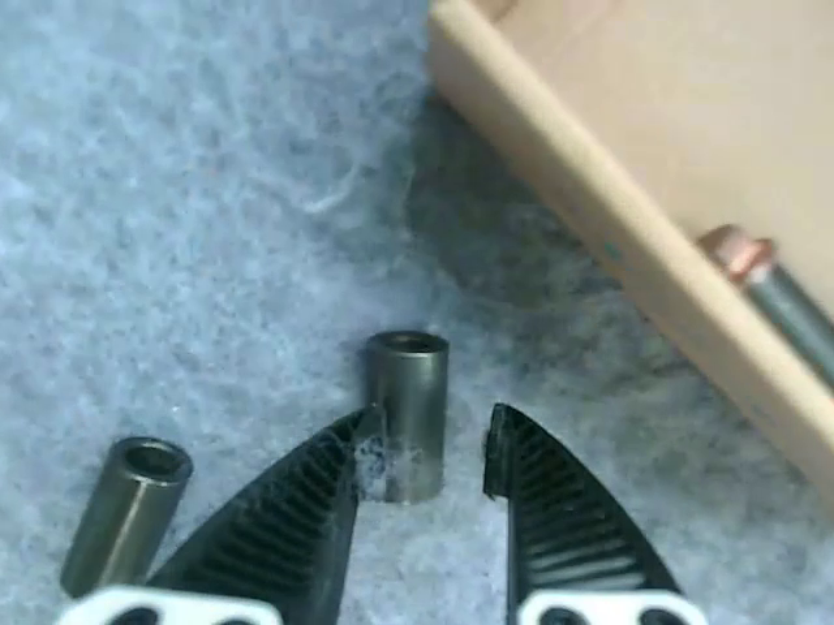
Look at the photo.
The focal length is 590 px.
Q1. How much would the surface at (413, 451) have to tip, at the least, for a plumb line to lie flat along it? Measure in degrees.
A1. 67

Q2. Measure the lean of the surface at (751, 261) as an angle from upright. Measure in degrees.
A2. 61

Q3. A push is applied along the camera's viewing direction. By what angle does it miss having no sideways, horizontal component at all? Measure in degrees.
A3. 11

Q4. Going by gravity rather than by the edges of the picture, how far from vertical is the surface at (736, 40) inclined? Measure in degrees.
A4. 89

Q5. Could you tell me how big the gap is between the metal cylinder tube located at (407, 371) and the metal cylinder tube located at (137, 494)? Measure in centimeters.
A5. 4.6

